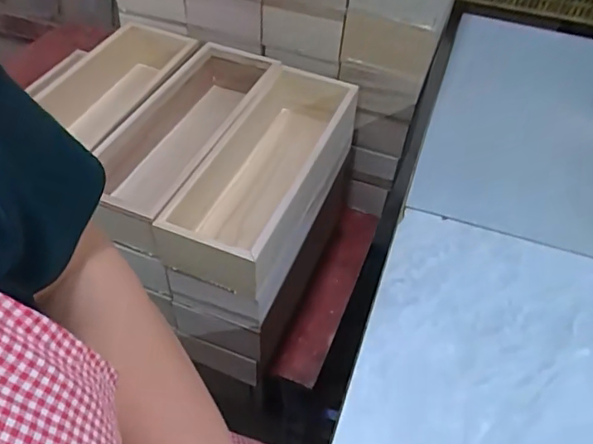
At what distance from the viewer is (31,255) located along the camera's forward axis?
8.85 inches

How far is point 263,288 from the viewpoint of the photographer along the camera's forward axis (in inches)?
19.56

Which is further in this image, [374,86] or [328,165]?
[374,86]

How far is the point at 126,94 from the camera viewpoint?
0.750 m

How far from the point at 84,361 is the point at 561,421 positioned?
0.336m

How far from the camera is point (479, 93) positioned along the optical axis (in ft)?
2.185

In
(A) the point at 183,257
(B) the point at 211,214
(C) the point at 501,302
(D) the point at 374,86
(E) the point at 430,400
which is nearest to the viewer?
(E) the point at 430,400

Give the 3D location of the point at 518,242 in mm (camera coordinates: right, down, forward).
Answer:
(202, 18, 484)

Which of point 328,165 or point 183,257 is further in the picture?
point 328,165

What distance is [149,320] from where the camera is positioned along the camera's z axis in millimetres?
319

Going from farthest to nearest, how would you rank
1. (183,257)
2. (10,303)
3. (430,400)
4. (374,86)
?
1. (374,86)
2. (183,257)
3. (430,400)
4. (10,303)

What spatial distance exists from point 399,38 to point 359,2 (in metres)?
0.063

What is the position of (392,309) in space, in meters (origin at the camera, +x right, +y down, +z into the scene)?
(0.079, 0.072, 0.436)

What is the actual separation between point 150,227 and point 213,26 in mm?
327

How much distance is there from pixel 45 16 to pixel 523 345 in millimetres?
1970

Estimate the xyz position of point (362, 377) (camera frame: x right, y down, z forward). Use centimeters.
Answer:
(4.9, 11.5, 39.6)

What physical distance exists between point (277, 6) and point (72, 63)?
0.313m

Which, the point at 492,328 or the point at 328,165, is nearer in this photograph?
the point at 492,328

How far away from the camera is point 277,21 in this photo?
0.631 metres

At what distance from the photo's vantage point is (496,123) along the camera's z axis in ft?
2.176

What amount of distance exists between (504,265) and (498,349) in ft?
0.267

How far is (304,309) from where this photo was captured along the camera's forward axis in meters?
0.708

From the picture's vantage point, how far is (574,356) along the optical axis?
16.24 inches
